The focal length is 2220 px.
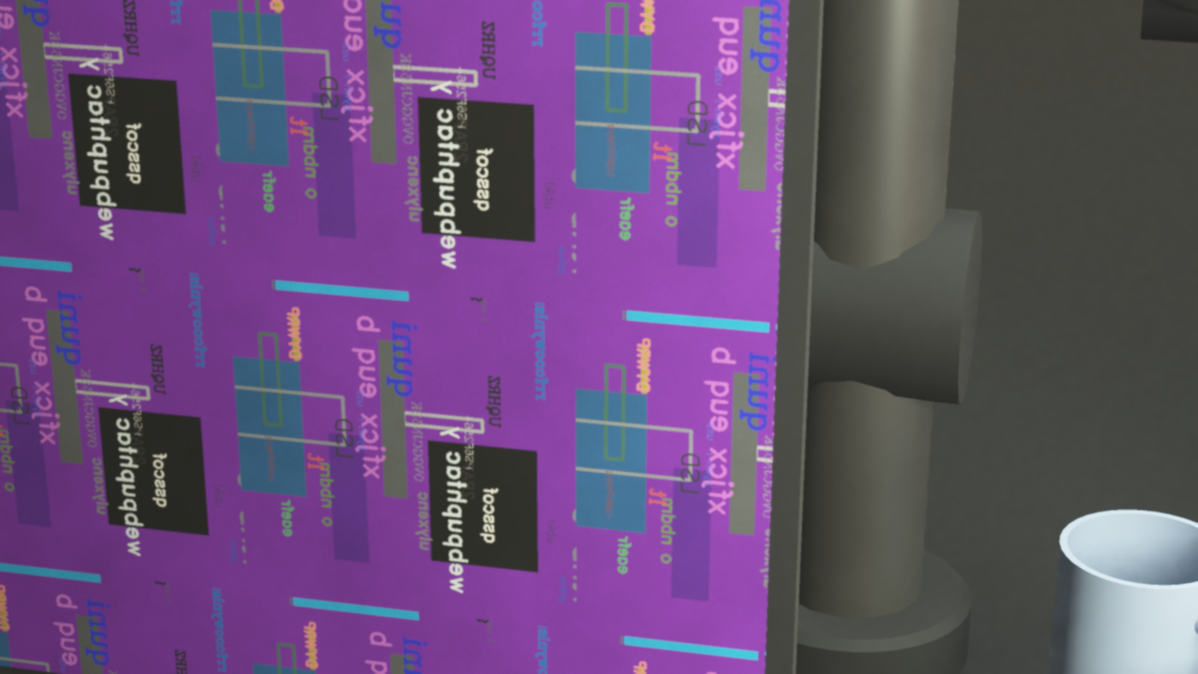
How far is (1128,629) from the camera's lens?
89.7cm

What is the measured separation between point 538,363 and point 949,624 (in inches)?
14.39

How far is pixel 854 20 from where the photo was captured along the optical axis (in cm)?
88.6

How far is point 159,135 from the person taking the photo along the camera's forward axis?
0.687 m

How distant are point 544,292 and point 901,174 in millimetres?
276

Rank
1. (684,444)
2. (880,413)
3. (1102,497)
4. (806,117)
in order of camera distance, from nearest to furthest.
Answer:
1. (806,117)
2. (684,444)
3. (880,413)
4. (1102,497)

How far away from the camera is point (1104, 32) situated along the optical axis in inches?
82.48

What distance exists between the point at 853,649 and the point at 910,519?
6.3cm

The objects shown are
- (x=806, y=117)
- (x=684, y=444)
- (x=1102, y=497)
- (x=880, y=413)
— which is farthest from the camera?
(x=1102, y=497)

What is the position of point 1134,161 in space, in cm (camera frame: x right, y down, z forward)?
(41.7, -13.7, 172.4)

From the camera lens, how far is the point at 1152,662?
900mm

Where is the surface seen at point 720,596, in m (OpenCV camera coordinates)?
(0.038, 0.082, 0.702)

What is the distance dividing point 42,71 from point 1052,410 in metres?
0.747

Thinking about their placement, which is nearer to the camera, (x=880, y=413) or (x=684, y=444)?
(x=684, y=444)

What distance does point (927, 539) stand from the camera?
113.2 cm

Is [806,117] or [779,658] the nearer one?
[806,117]

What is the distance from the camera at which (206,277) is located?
701 mm

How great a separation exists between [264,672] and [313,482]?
0.077 meters

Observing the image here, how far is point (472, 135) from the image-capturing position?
2.176 feet

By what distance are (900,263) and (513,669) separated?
0.927 feet

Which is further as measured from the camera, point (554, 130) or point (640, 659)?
point (640, 659)

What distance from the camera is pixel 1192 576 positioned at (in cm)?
94.5

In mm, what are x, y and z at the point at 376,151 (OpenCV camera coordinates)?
(-67, -56, 672)
